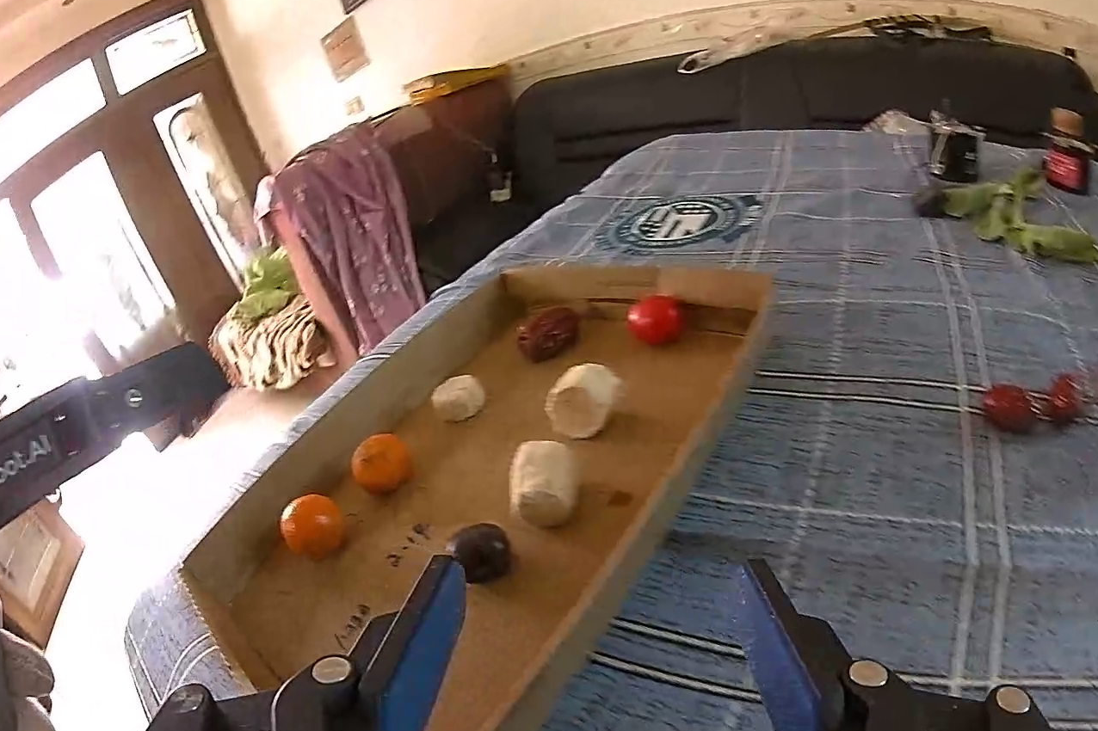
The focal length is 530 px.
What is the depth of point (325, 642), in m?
0.199
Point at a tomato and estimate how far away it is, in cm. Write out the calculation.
Position in the image: (654, 318)
Edge pixels: (626, 320), (682, 320)
Size in the image = 682 - 626 = 56 px
Physical size ≈ 3.2 cm
Distance from the camera = focal length * physical size / size in the image = 530 * 3.2 / 56 = 30.3 cm
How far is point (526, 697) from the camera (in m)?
0.135
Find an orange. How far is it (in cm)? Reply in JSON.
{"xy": [310, 525], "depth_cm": 22.7}
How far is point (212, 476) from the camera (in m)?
1.890
